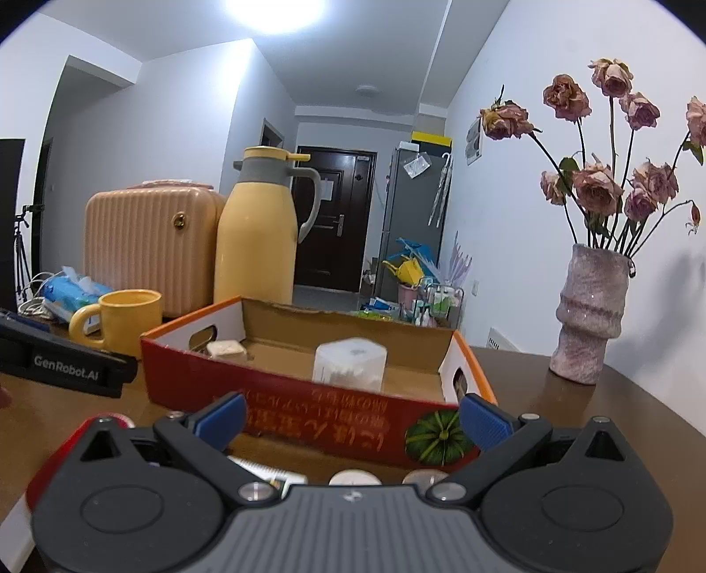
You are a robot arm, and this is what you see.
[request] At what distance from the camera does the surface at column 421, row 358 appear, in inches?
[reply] 18 inches
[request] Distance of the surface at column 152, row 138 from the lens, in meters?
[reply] 2.37 meters
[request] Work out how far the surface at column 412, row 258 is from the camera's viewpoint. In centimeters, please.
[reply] 269 centimeters
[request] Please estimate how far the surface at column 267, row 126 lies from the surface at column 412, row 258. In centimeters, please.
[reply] 232 centimeters
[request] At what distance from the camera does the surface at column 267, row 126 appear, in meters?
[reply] 3.22 meters
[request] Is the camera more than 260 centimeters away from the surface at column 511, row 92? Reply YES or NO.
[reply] NO
